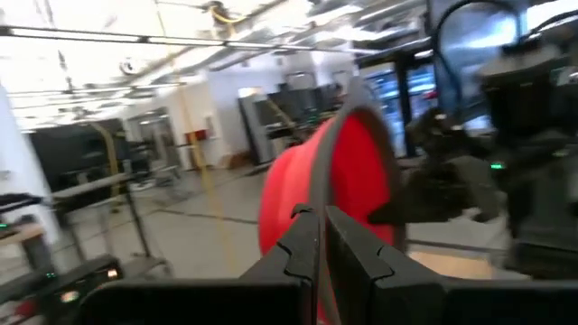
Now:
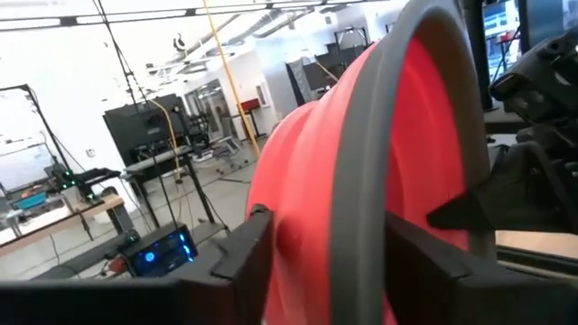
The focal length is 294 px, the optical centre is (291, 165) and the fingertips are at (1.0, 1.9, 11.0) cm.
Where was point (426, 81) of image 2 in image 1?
[358, 137]
